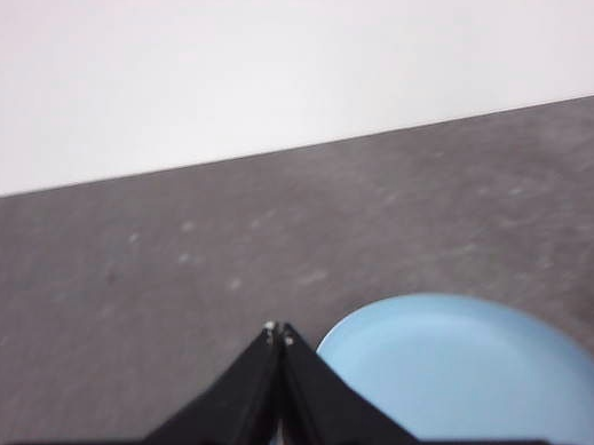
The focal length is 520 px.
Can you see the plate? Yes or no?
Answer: yes
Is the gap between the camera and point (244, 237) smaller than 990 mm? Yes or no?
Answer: yes
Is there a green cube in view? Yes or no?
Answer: no
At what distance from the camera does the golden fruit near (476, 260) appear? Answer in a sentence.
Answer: I can't tell, because I don't see any golden fruit.
